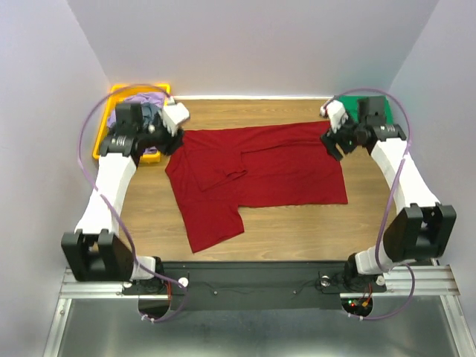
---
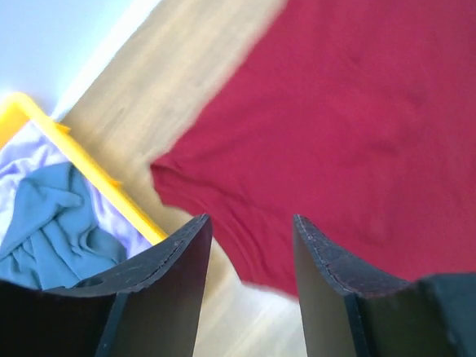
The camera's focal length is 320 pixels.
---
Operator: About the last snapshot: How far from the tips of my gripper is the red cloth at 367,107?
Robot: Approx. 276 millimeters.
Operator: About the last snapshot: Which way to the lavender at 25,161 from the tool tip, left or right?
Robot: Left.
